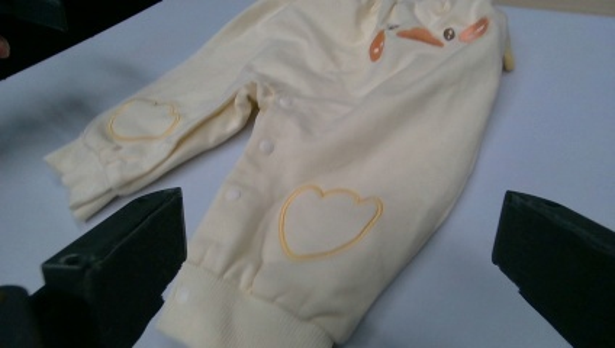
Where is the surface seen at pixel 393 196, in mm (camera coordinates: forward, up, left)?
(191, -14, -52)

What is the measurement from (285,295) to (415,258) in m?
0.07

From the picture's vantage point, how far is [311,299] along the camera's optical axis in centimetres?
15.6

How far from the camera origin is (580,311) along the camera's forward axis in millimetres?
65

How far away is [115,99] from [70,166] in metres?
0.10

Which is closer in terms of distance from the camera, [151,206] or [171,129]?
[151,206]

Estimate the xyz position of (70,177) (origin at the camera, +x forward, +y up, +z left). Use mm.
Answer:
(266, -3, 201)

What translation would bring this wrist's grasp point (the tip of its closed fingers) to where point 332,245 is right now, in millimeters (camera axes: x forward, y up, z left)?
(64, -34, -6)

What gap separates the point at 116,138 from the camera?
27.1 centimetres

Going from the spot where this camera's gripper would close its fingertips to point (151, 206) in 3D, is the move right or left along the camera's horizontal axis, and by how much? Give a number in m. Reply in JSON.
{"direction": "left", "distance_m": 0.047}

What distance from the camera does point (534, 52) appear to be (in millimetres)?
264

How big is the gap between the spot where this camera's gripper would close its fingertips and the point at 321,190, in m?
0.09

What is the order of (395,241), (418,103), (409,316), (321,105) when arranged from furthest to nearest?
(321,105) > (418,103) > (395,241) > (409,316)

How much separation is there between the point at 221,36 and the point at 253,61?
10.7 centimetres

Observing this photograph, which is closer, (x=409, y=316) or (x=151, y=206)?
(x=151, y=206)

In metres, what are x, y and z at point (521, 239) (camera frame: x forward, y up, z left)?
(0.078, -0.017, -0.053)

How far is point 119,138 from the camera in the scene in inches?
10.66

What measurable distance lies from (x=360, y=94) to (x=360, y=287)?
15.5 centimetres

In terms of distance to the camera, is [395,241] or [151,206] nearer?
[151,206]

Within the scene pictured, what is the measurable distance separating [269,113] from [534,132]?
0.18 m

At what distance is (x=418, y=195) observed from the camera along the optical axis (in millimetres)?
194

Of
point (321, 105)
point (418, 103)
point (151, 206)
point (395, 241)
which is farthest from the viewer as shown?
point (321, 105)

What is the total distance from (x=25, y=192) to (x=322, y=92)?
0.27m

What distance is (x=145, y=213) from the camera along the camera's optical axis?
7.4 cm

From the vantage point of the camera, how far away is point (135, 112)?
0.952 ft

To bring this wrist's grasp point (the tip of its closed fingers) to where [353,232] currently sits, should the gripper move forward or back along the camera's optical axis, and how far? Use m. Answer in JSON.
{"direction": "forward", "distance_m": 0.067}

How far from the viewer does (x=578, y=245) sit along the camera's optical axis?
0.06m
